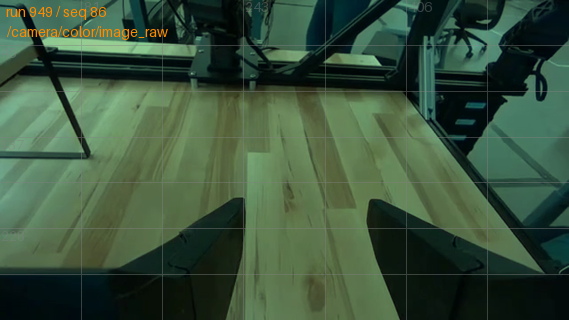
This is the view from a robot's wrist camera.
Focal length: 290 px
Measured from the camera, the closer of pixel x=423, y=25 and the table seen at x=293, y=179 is the table seen at x=293, y=179.
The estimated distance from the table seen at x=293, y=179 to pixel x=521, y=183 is one hundred ninety-three centimetres.
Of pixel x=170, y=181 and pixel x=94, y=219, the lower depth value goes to pixel x=94, y=219.
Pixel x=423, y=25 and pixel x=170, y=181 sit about forty-nine centimetres from each other.
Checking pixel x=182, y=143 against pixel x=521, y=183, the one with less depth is pixel x=182, y=143.
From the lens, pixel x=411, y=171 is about forty centimetres away.
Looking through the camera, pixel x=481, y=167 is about one hundred seventy-eight centimetres away.
